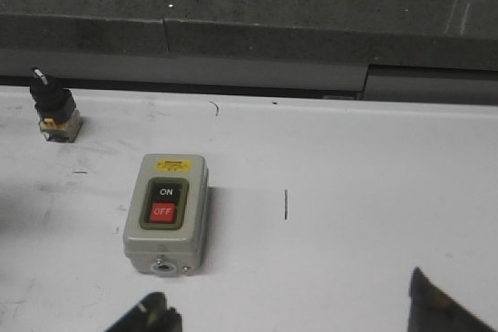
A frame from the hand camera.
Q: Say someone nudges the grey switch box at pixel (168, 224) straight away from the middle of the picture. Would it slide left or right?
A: Left.
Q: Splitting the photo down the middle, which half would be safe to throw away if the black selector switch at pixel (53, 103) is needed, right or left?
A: Right.
